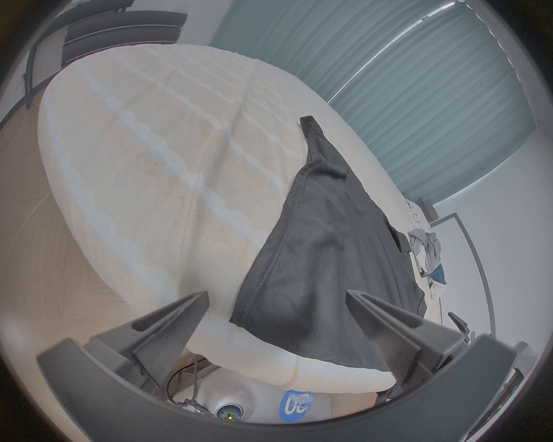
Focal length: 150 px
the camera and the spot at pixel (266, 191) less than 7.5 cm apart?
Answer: Nope
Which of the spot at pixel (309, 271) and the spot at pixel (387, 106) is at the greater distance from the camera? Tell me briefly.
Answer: The spot at pixel (387, 106) is deeper.
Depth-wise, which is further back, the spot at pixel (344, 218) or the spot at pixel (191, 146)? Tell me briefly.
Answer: The spot at pixel (344, 218) is further.
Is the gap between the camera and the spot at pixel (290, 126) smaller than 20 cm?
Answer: Nope
